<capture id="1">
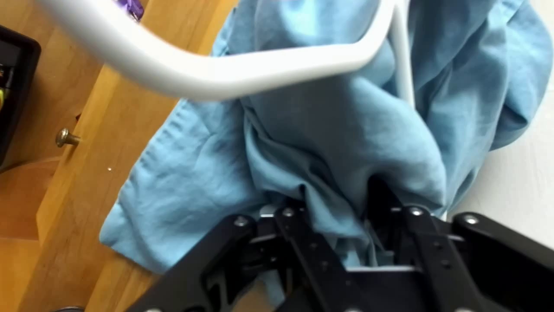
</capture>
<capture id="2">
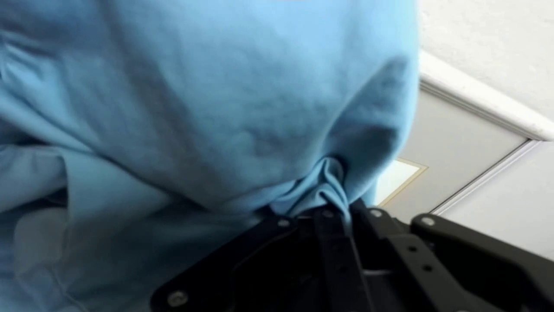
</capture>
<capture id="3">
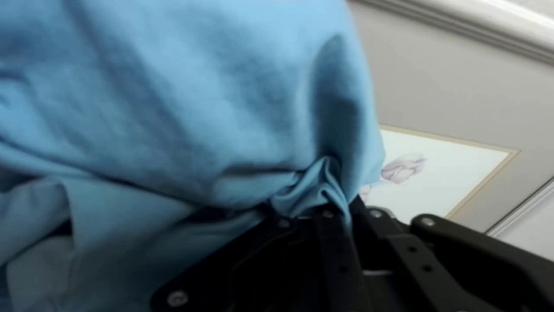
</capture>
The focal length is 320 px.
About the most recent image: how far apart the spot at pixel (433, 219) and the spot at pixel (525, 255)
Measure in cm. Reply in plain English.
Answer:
Approximately 2.9 centimeters.
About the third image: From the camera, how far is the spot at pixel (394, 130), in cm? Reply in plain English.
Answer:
Roughly 30.5 centimeters from the viewpoint.
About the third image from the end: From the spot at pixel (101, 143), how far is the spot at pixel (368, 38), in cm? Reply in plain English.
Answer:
Somewhere around 14.5 centimeters.
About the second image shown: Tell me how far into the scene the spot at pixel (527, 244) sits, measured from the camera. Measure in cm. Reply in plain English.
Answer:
68.9 centimeters.
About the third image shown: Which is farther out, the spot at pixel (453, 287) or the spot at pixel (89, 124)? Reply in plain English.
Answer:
The spot at pixel (89, 124) is the more distant one.
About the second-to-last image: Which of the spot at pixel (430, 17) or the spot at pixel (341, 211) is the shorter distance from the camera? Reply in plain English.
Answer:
I'd say the spot at pixel (341, 211).
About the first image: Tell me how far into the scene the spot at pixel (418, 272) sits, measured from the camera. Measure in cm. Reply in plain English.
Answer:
About 9.4 centimeters from the camera.
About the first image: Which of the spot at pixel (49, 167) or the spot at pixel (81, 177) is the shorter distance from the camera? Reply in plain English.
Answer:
The spot at pixel (81, 177) is nearer.
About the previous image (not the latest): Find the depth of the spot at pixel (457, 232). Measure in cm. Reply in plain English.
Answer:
11.3 centimeters or so.
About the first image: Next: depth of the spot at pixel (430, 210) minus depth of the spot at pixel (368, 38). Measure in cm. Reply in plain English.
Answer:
By about 4.2 centimeters.
